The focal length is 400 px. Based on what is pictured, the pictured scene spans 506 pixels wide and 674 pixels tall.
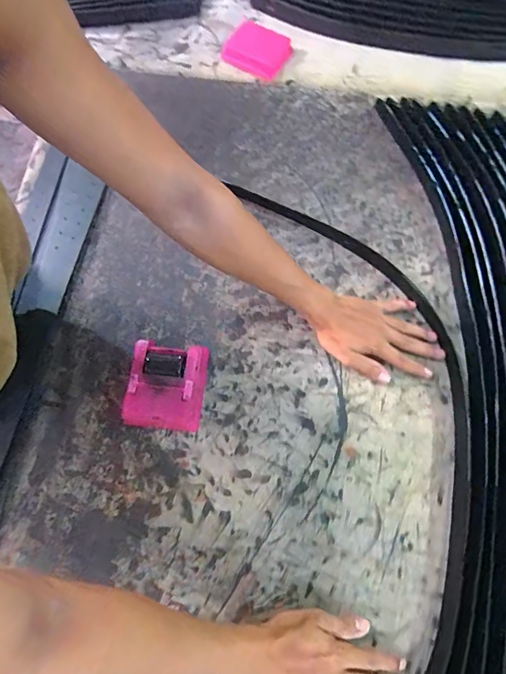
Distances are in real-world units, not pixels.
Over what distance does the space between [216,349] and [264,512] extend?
8.82 inches

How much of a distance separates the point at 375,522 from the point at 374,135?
1.916 ft

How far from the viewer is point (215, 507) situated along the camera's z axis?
0.514 metres

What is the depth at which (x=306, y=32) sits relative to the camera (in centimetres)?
71.7

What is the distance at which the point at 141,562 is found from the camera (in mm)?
496

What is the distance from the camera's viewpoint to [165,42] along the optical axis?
0.741 meters

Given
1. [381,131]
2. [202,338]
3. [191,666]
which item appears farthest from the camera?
[381,131]

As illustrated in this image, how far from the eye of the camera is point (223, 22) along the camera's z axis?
0.725 metres

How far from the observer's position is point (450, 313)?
1.854 feet

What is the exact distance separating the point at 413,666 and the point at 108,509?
1.314 feet

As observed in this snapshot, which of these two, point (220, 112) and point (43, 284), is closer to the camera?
point (43, 284)

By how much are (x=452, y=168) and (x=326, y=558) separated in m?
0.590

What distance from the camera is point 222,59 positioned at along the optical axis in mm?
721

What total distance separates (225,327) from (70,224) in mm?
297

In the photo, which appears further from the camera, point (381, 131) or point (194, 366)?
point (381, 131)

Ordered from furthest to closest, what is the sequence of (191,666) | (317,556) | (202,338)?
1. (202,338)
2. (317,556)
3. (191,666)

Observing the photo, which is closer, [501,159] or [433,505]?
[433,505]

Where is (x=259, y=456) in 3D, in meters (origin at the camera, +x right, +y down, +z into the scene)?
(0.009, 0.158, 0.529)

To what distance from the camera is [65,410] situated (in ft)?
1.815

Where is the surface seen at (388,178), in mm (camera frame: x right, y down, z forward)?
(216, -253, 641)

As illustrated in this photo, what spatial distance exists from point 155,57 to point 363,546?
863mm

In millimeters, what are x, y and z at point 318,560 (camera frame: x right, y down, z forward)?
(80, 274, 491)

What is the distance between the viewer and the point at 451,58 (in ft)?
2.341
